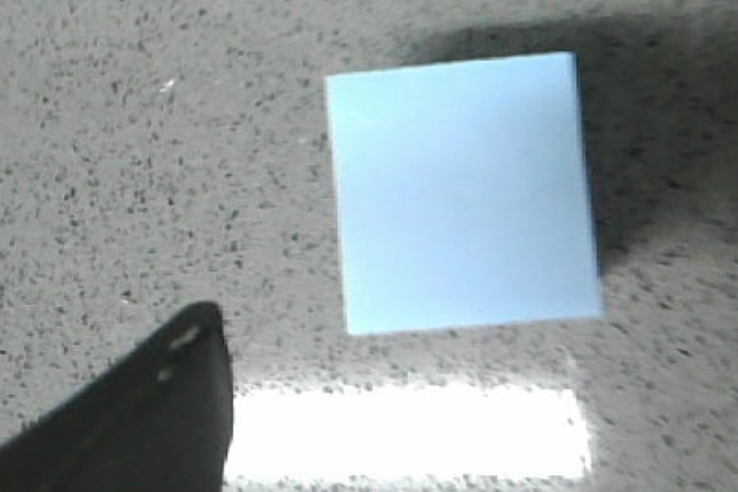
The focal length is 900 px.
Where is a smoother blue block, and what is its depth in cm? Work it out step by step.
Pixel: (458, 156)
Edges: (452, 62), (475, 324)
Apparent span = sqrt((475 - 452)^2 + (324 - 62)^2) = 263 px
Real span ≈ 6.2 cm
Depth = focal length * real span / apparent span = 900 * 6.2 / 263 = 21.2 cm
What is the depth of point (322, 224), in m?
0.28
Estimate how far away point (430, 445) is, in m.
0.27
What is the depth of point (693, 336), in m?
0.26
